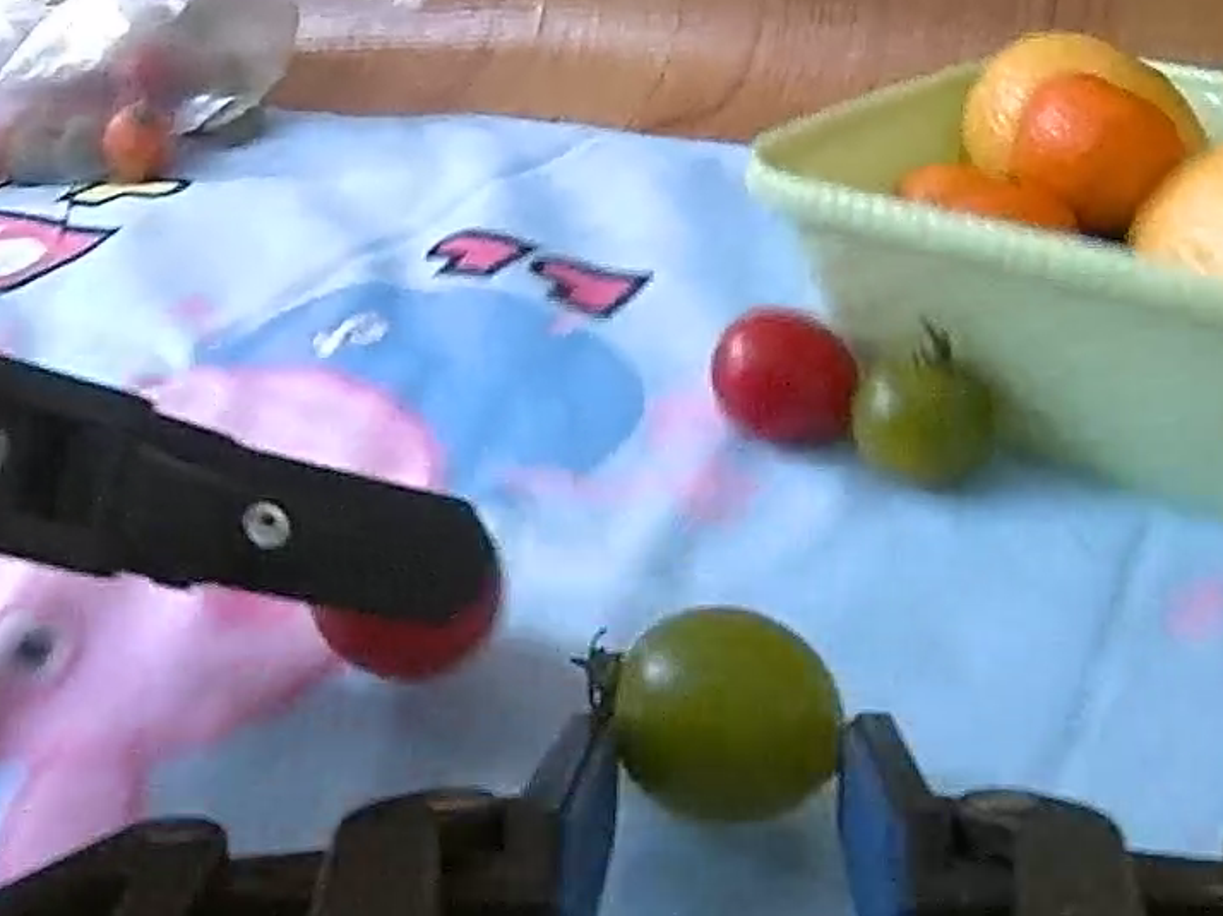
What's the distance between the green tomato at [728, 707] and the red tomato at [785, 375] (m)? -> 0.120 meters
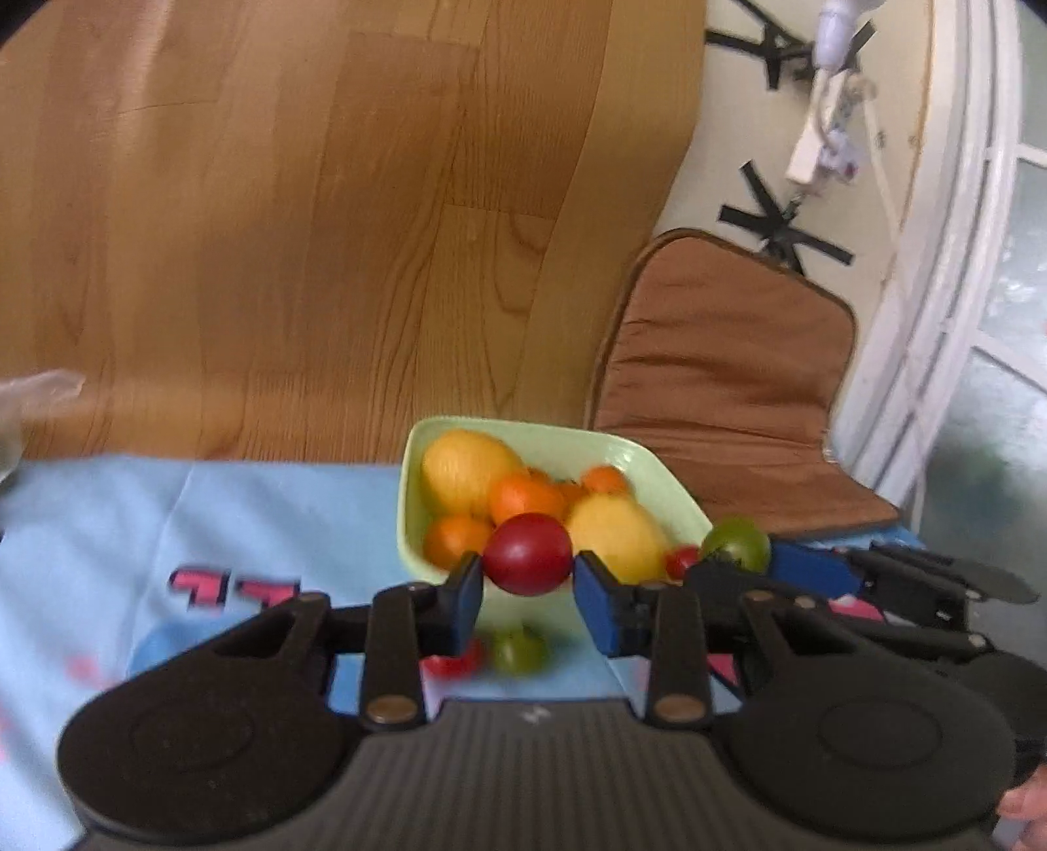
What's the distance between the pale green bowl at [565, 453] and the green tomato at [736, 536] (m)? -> 0.196 meters
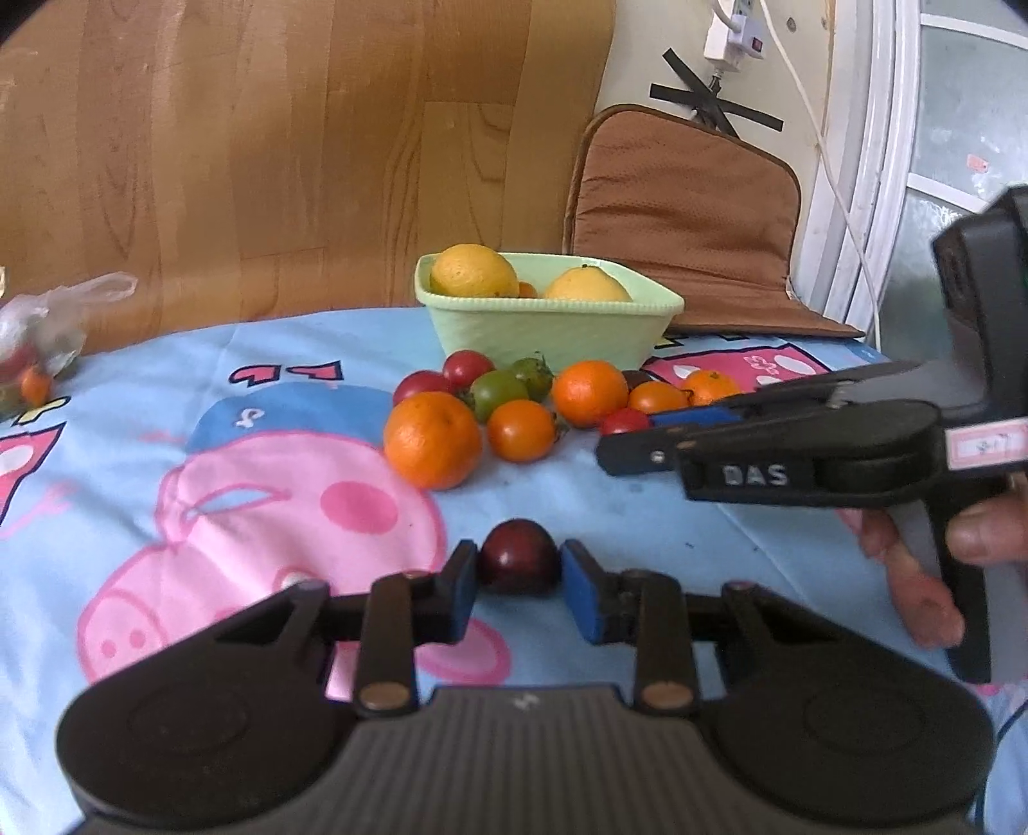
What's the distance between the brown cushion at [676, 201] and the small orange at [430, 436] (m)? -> 0.461 meters
